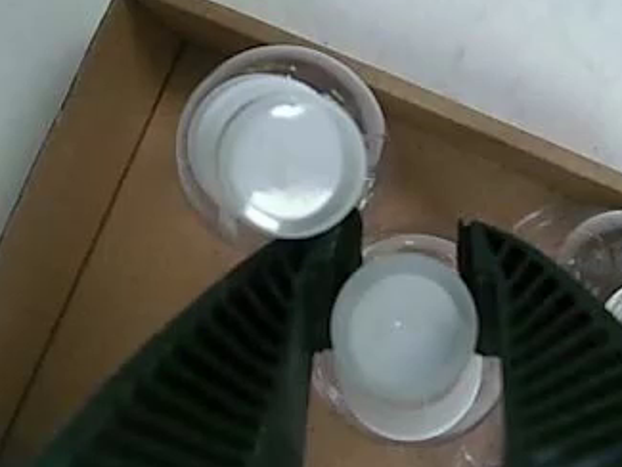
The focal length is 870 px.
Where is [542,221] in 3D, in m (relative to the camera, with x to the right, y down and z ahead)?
(0.066, -0.003, 0.243)

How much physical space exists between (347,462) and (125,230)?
92mm

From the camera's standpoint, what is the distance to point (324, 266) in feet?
0.41

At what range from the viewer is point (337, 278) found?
0.13 m

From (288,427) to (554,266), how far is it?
43 millimetres

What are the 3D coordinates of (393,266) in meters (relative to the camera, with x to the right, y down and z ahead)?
(0.012, 0.005, 0.128)

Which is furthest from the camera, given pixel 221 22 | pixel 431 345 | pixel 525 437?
pixel 221 22

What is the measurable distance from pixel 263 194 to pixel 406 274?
0.02 m

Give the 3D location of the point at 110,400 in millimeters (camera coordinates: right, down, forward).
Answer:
(-22, 18, 101)

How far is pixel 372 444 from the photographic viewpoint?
0.827 feet

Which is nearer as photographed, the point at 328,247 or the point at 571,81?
the point at 328,247

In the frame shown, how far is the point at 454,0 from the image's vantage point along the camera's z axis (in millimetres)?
250

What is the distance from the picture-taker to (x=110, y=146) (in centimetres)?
24.3

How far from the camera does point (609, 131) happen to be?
0.24 m

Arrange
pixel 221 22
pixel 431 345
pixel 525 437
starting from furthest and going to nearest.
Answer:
pixel 221 22, pixel 431 345, pixel 525 437

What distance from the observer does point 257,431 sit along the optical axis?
0.326 feet

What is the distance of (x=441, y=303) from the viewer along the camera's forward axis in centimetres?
12.7

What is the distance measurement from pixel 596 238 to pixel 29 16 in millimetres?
180

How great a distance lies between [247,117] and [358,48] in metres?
0.14

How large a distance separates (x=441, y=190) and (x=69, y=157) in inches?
3.94

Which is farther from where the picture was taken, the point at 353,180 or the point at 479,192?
the point at 479,192

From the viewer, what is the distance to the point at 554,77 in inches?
9.64

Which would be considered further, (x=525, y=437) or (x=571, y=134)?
(x=571, y=134)
